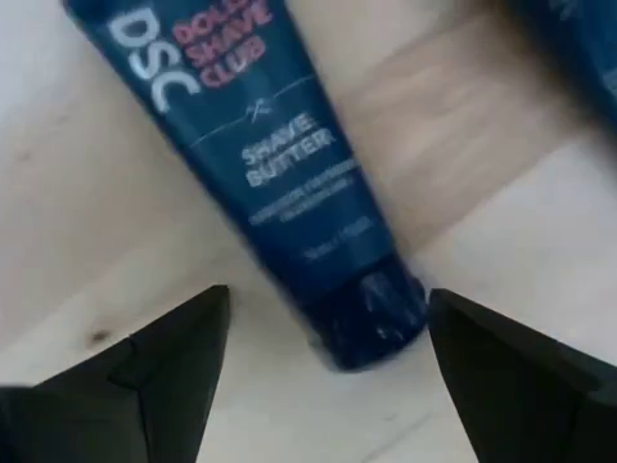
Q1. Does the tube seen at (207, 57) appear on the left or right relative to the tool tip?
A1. left

